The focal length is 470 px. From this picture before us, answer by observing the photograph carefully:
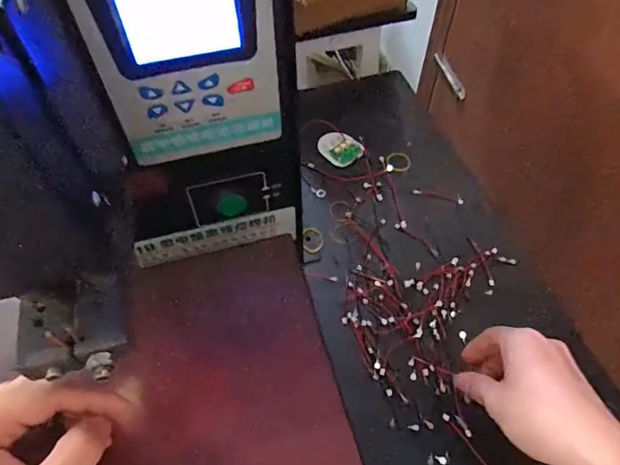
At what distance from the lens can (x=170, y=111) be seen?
312 mm

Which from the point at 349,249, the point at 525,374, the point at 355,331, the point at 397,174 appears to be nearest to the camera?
the point at 525,374

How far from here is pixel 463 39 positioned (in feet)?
3.270

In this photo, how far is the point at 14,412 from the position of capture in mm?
246

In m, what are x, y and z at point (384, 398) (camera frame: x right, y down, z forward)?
(0.069, 0.154, 0.435)

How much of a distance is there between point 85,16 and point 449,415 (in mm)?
412

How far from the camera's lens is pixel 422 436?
0.415 metres

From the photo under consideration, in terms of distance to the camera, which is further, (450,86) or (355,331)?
(450,86)

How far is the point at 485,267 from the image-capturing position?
1.679ft

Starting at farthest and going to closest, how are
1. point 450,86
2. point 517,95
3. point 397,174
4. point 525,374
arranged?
point 450,86 → point 517,95 → point 397,174 → point 525,374

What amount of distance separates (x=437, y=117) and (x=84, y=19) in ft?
3.054

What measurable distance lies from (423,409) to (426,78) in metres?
0.872

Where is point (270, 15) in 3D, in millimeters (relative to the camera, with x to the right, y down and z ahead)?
(-24, -129, 278)

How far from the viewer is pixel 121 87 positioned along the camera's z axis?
0.291 metres

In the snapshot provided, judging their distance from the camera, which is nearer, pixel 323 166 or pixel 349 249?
pixel 349 249

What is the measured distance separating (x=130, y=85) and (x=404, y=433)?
35.7 centimetres

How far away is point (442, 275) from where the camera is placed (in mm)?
509

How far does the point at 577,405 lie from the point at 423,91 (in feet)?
3.088

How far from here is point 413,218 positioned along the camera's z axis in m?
0.555

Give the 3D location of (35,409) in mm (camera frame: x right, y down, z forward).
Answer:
(-148, 95, 252)

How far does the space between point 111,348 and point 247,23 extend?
7.91 inches

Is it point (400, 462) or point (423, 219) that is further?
point (423, 219)

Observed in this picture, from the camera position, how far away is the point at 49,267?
26.2 centimetres
